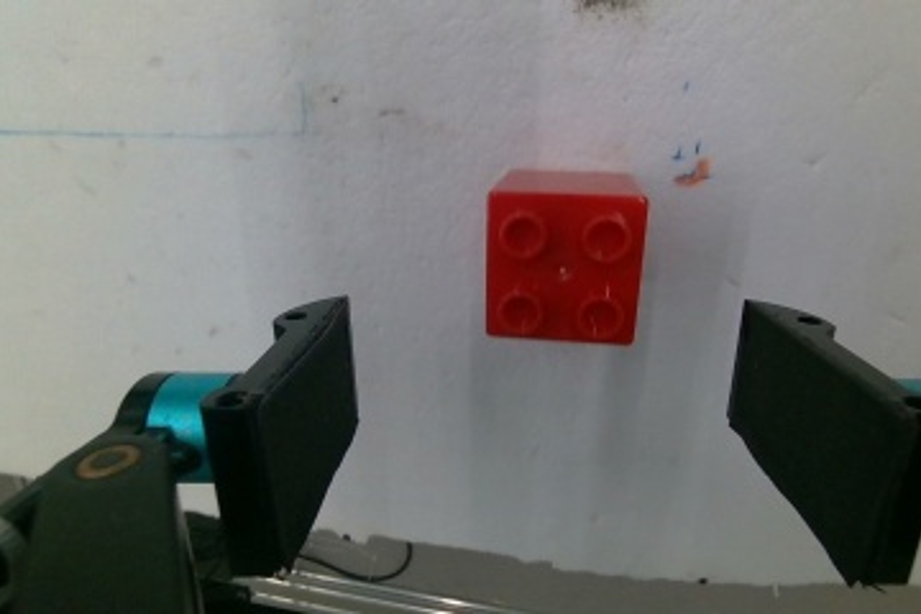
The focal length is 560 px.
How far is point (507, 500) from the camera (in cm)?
18.0
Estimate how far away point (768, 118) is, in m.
0.134
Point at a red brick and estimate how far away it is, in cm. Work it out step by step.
Position in the image: (566, 257)
Endpoints: (487, 251), (642, 260)
Size in pixels = √((642 - 487)² + (260 - 251)²) = 155 px
Actual size ≈ 3.1 cm
Depth = focal length · actual size / size in pixels = 560 · 3.1 / 155 = 11.2 cm
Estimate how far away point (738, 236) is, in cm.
14.4
